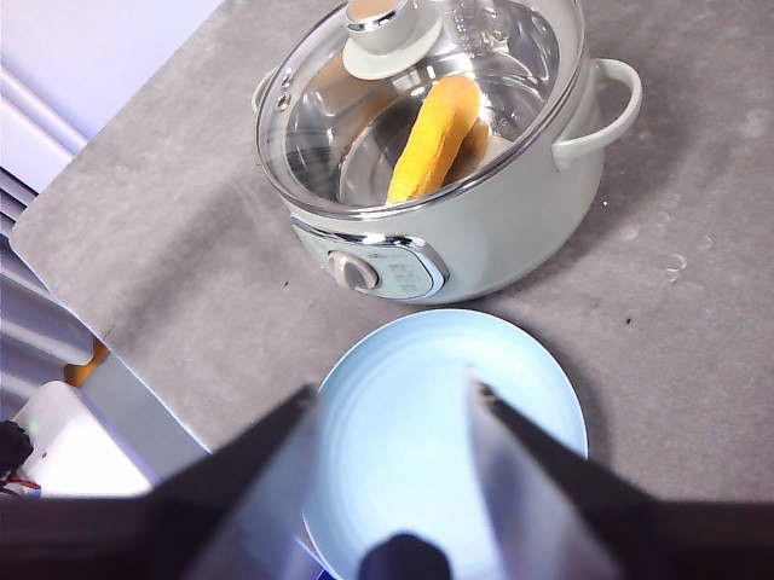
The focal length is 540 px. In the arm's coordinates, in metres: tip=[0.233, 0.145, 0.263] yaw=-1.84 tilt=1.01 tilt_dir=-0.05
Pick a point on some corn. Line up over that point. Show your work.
Corn: at (434, 138)
Going straight down, the gripper lands at: (528, 558)
Error right in the image: about -0.021 m
Error up in the image: about 0.274 m
Image right, in the arm's axes = (cos(yaw), sin(yaw)) = (cos(-1.84), sin(-1.84)) = (-0.266, -0.964)
Image up, in the arm's axes = (-sin(yaw), cos(yaw)) = (0.964, -0.266)
Move = error right * image right + error up * image up = -0.021 * (-0.266, -0.964) + 0.274 * (0.964, -0.266) = (0.270, -0.053) m
Target = tip + move = (0.233, 0.145) + (0.270, -0.053) = (0.503, 0.092) m
Length of the move = sqrt(0.270^2 + (-0.053)^2) = 0.275 m
Lined up before moving (within 0.02 m)? 0.275 >= 0.02, so no
